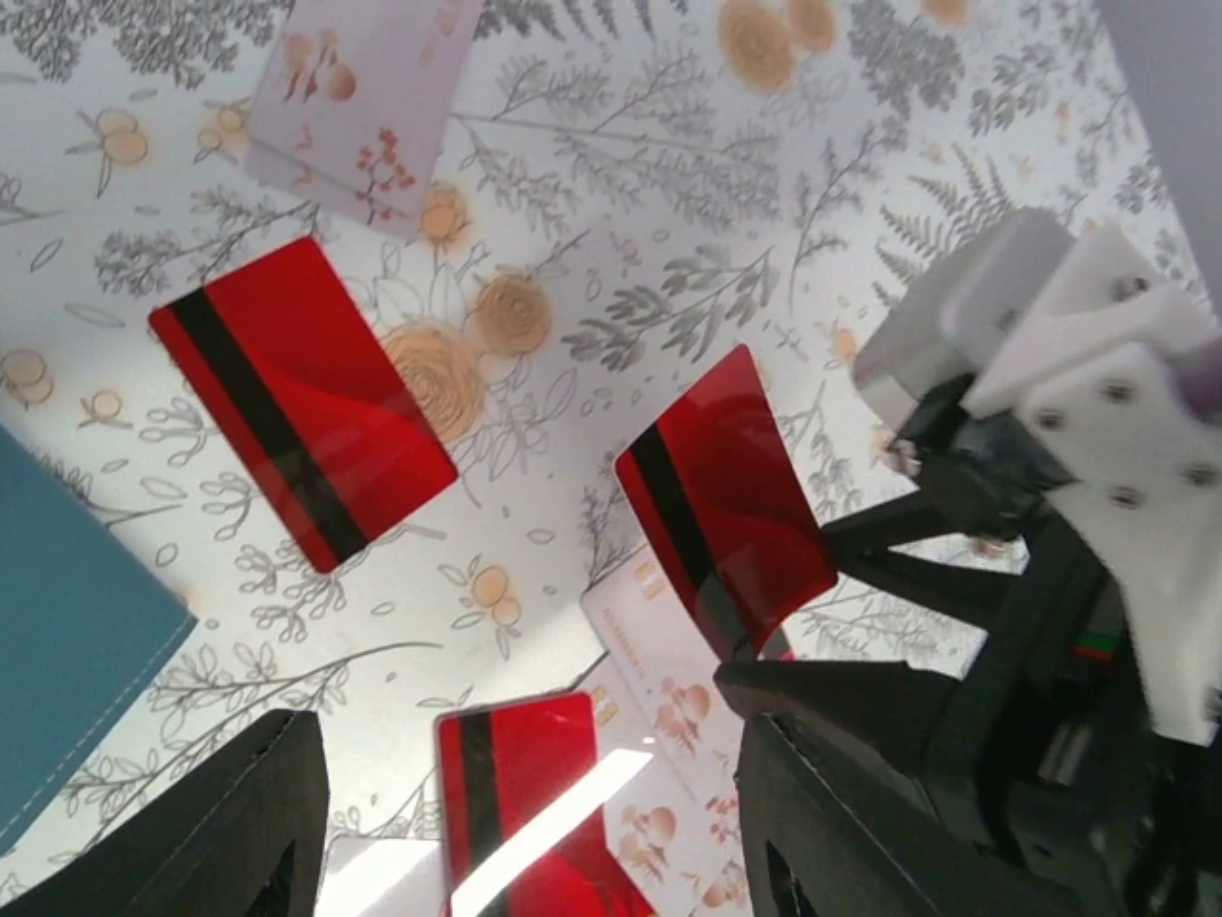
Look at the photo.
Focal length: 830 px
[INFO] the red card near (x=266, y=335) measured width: 0.051 m
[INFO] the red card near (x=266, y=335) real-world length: 0.084 m
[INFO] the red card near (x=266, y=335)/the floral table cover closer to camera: the red card
